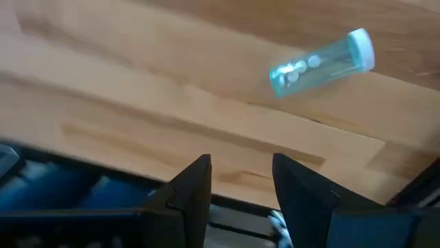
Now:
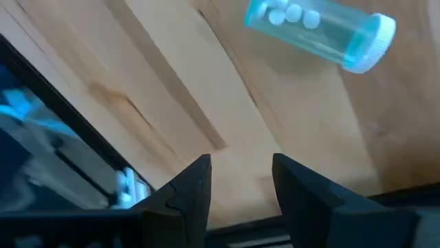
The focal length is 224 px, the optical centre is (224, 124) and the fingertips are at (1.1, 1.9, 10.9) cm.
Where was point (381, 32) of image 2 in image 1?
[360, 42]
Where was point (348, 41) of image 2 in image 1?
[352, 58]
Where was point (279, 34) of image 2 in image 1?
[305, 85]
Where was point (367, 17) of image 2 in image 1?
[347, 39]
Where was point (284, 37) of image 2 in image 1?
[310, 85]
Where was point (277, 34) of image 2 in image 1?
[304, 86]
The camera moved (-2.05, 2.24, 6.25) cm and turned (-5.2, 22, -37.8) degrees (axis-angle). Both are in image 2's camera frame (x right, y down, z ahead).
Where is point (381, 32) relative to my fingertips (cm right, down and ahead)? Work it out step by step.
Match in image 1: (360, 42)
Lens distortion: small
With the camera's turn undone = (360, 42) rotated by (5.2, -22, 37.8) degrees = (290, 97)
Disparity in x = 290 - 381 = -91 px
Pixels from centre = 290 - 224 = 66 px
Depth = (focal length · move right - pixels from centre · move ahead) / disparity = (224 · (-2.05) - 66 · 6.25) / (-91) = (-459.2 - 412.5) / (-91) = -871.7 / (-91) = 9.6 cm
Right of the camera = (x - centre x) · depth / focal length = (381 - 224) · 9.6 / 224 = 6.7 cm
Down from the camera = (y - centre y) · depth / focal length = (32 - 124) · 9.6 / 224 = -3.9 cm
From the fingertips = (right, down, depth) - fingertips = (6.7, -3.9, 9.6) - (1.1, 1.9, 10.9) = (5.6, -5.8, -1.3) cm
Between the fingers? no
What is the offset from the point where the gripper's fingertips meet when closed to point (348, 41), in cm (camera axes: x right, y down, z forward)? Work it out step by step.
Match in image 1: (352, 58)
Lens distortion: small
With the camera's turn undone = (352, 58) rotated by (5.2, -22, 37.8) degrees = (277, 104)
Disparity in x = 277 - 348 = -71 px
Pixels from centre = 277 - 224 = 53 px
Depth = (focal length · move right - pixels from centre · move ahead) / disparity = (224 · (-2.05) - 53 · 6.25) / (-71) = (-459.2 - 331.25) / (-71) = -790.45 / (-71) = 11.1 cm
Right of the camera = (x - centre x) · depth / focal length = (348 - 224) · 11.1 / 224 = 6.1 cm
Down from the camera = (y - centre y) · depth / focal length = (41 - 124) · 11.1 / 224 = -4.1 cm
From the fingertips = (right, down, depth) - fingertips = (6.1, -4.1, 11.1) - (1.1, 1.9, 10.9) = (5.0, -6.0, 0.2) cm
Between the fingers? no
